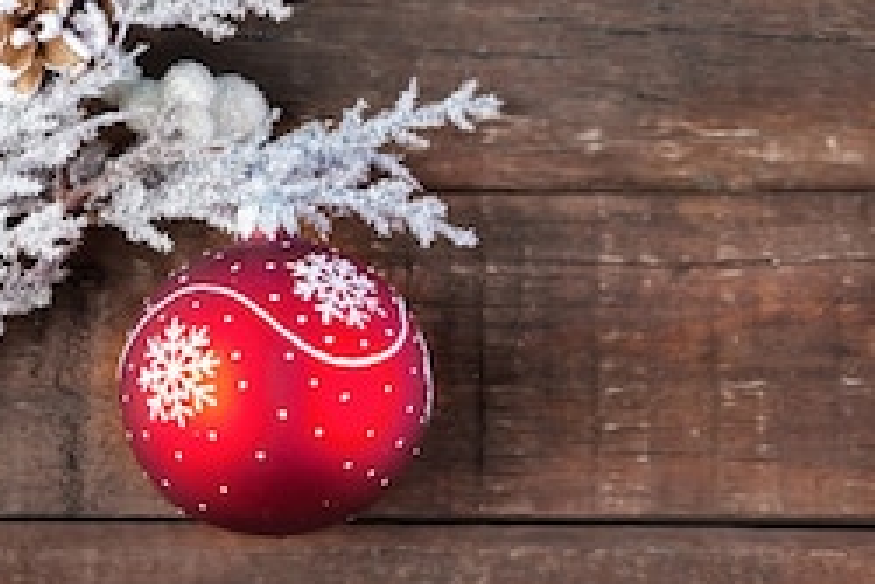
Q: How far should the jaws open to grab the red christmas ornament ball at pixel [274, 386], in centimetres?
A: 7.2 centimetres.
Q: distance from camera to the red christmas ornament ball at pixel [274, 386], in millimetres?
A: 708 millimetres.
